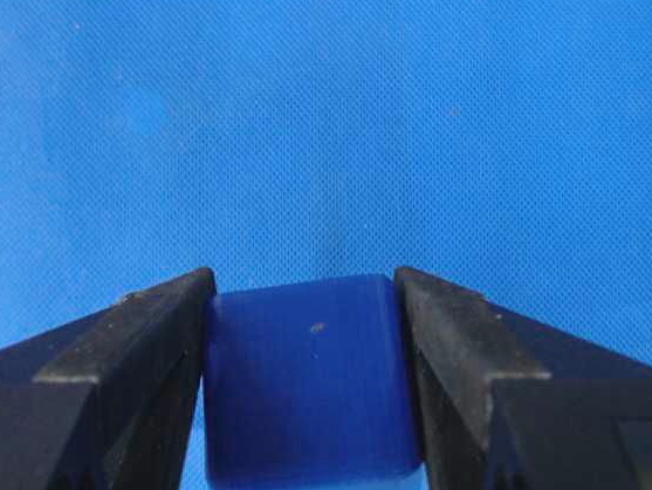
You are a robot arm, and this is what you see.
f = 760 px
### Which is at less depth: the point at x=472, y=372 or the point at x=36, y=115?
the point at x=472, y=372

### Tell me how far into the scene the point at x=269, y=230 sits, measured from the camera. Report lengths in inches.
around 8.9 inches

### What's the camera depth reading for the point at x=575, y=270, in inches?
around 9.1 inches

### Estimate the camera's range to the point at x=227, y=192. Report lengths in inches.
around 8.9 inches

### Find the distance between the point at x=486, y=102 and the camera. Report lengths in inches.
around 9.2 inches

